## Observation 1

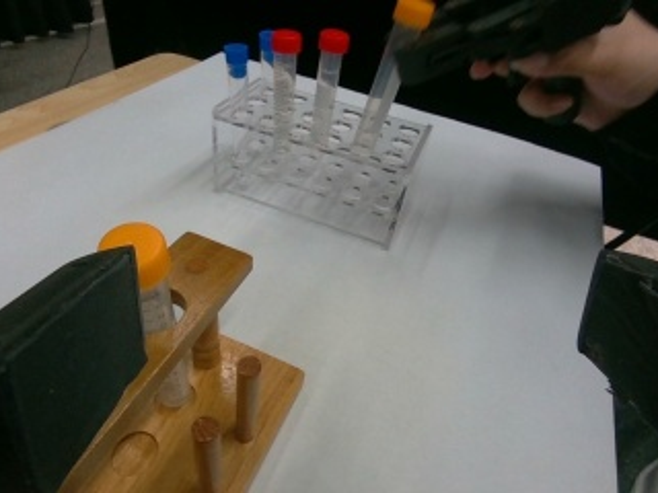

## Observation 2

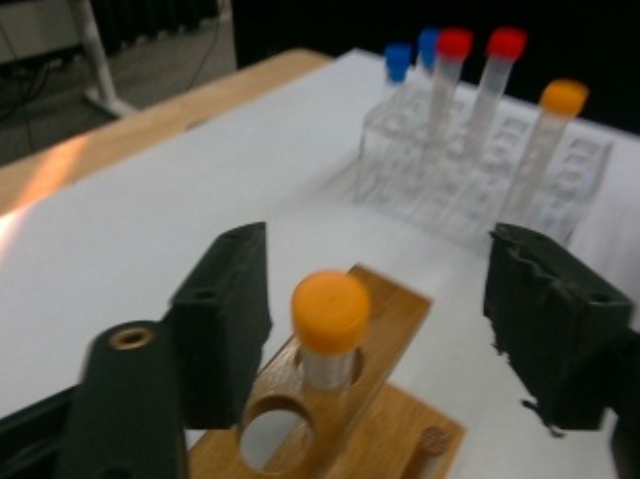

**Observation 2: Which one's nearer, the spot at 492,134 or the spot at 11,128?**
the spot at 492,134

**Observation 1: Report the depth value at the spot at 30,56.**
1.978 m

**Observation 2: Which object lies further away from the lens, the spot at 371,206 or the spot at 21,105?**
the spot at 21,105

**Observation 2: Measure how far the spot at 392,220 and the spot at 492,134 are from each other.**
0.094 m

